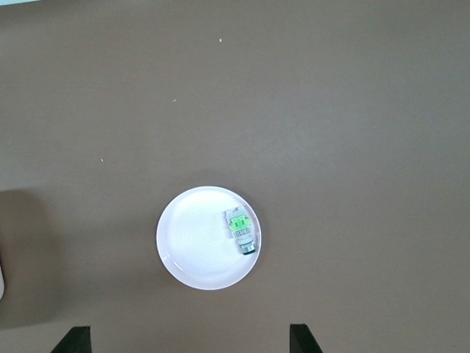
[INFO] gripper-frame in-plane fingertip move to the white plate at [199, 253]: Left by 8 millimeters and down by 71 millimeters.
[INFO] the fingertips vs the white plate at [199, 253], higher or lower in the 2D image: Lower.
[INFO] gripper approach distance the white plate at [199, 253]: 437 millimeters.
